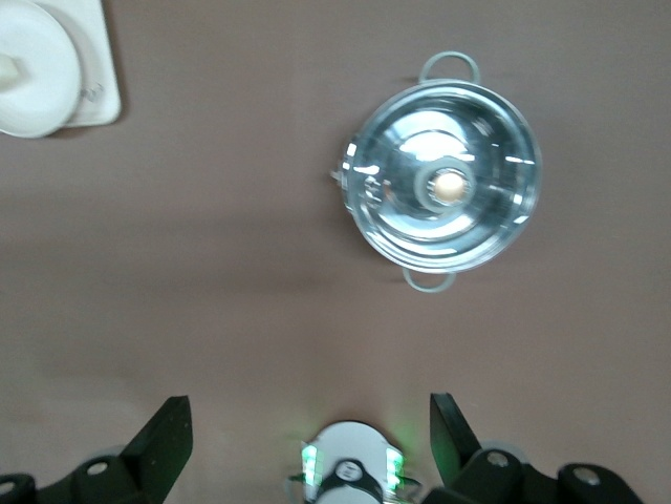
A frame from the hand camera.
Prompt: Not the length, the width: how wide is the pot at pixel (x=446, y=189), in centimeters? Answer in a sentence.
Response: The estimated width of the pot at pixel (x=446, y=189) is 26.7 cm.

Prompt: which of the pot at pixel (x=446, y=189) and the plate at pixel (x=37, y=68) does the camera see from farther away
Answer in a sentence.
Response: Comparing how far the pot at pixel (x=446, y=189) and the plate at pixel (x=37, y=68) are from the camera, the farther is the plate.

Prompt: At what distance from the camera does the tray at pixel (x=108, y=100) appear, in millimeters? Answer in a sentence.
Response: The depth of the tray at pixel (x=108, y=100) is 642 mm.

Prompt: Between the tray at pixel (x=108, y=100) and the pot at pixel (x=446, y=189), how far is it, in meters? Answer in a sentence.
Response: From the pot at pixel (x=446, y=189) to the tray at pixel (x=108, y=100) it is 0.545 m.

